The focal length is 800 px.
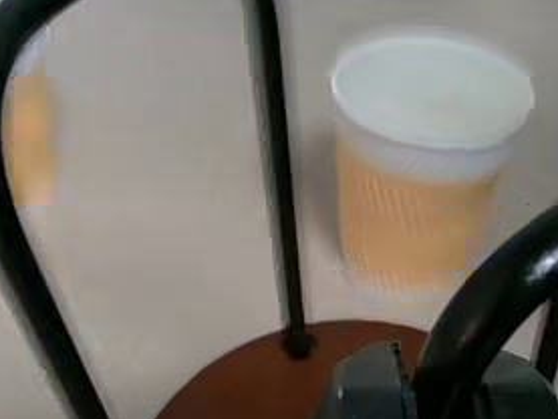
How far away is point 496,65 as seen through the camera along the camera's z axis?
12.57 inches

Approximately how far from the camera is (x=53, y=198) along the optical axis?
367 millimetres

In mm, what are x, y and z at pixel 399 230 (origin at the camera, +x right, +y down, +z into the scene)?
(47, 8, 309)

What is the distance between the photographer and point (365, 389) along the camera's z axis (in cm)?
7.6

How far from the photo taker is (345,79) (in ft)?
1.00

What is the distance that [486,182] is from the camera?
0.29 meters

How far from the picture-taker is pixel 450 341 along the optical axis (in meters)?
0.07

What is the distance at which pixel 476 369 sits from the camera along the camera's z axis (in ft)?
0.24

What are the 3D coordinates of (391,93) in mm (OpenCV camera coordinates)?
(45, -45, 316)

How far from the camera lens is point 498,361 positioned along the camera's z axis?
80 millimetres

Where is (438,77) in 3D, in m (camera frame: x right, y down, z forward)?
(0.064, -0.052, 0.320)

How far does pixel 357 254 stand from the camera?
335 mm
